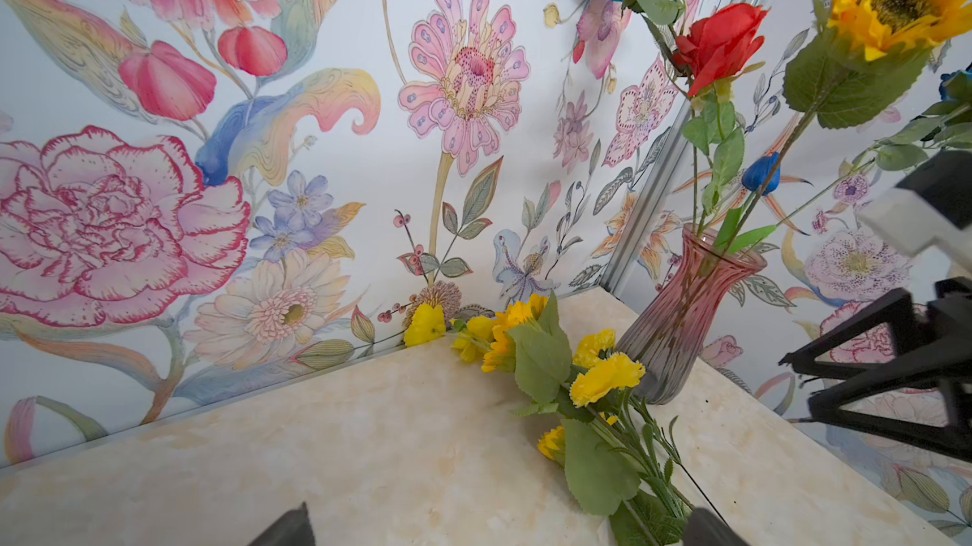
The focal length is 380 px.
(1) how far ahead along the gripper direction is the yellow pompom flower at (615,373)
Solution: Something like 0.216 meters.
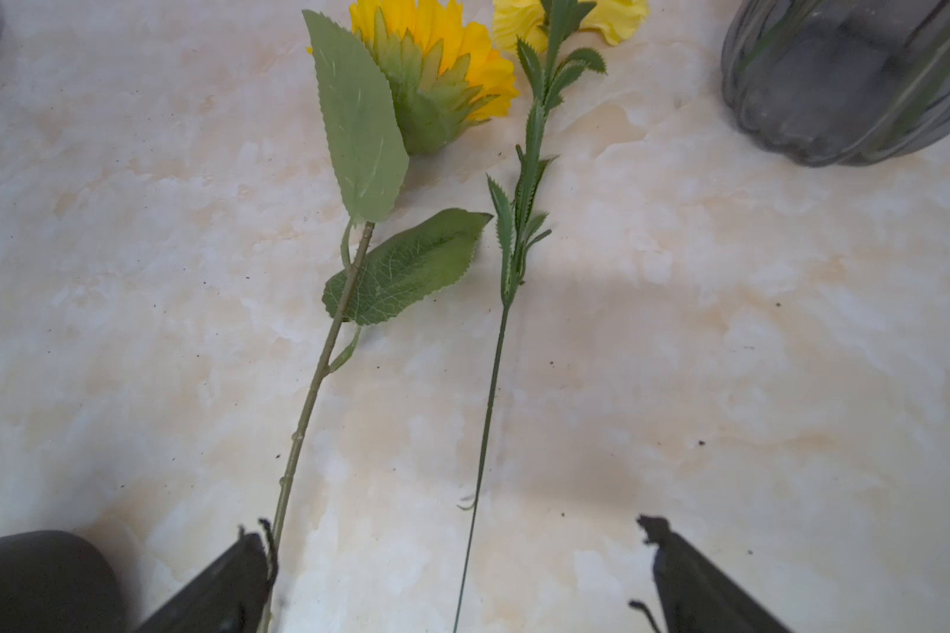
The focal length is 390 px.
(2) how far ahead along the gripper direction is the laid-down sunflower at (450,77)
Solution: Something like 0.145 meters.
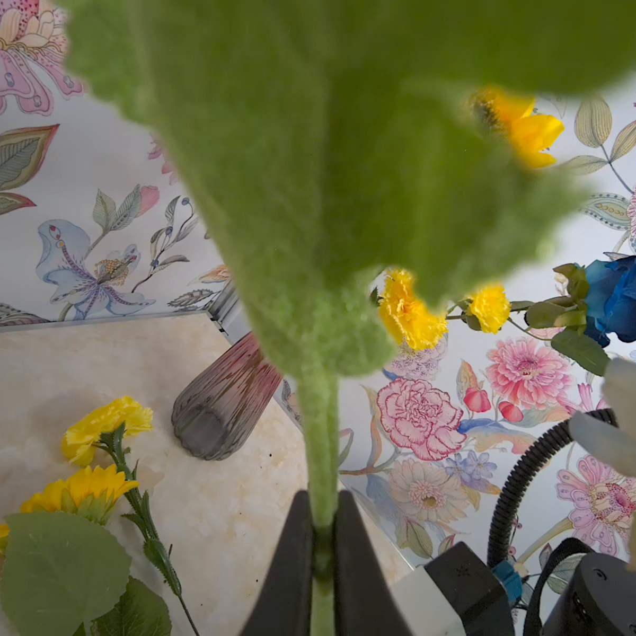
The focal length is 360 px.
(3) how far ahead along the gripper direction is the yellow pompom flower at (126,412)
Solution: Something like 0.214 meters.
